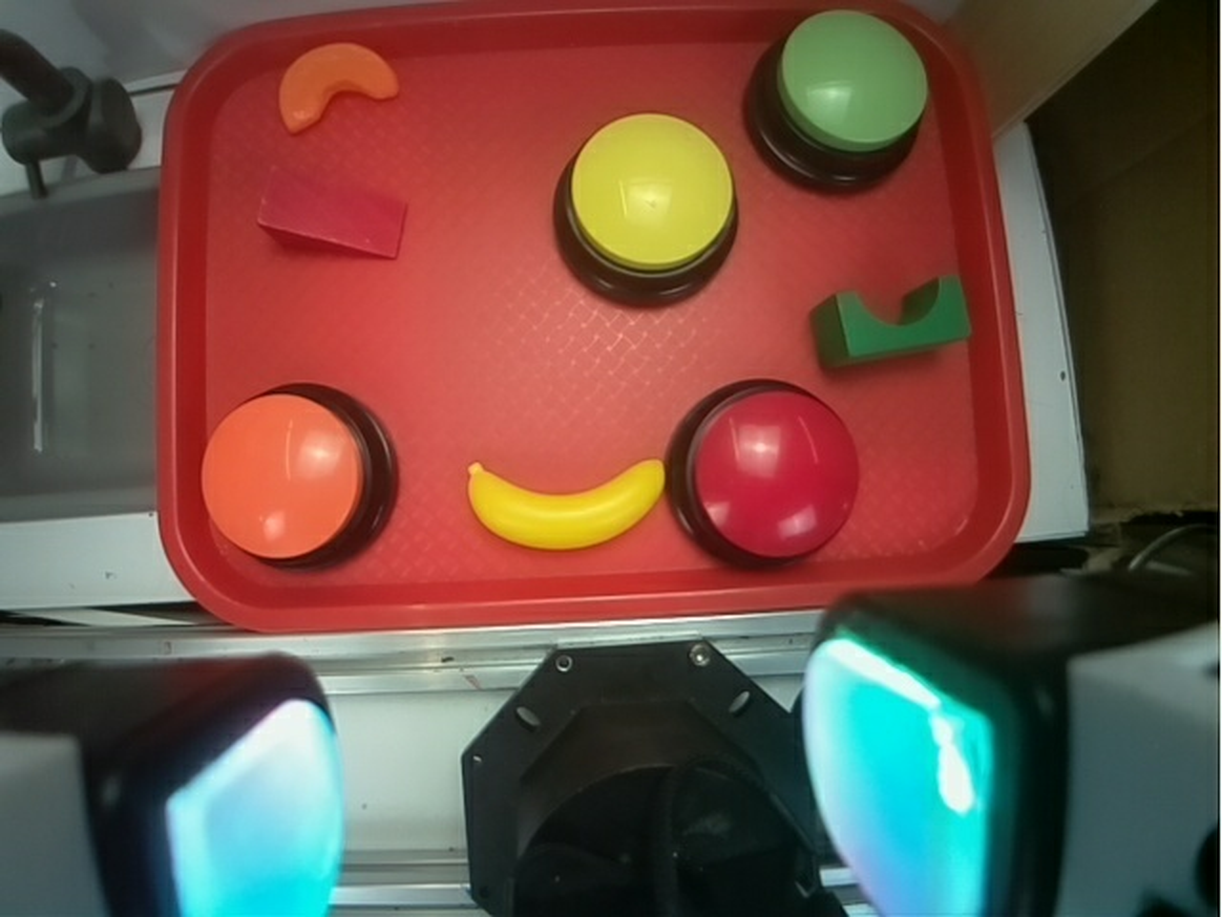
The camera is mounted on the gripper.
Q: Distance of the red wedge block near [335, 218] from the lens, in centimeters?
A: About 29 centimeters
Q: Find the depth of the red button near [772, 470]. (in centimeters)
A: About 26 centimeters
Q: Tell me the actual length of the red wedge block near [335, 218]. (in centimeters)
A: About 7 centimeters
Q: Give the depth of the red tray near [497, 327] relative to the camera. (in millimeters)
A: About 299 millimeters
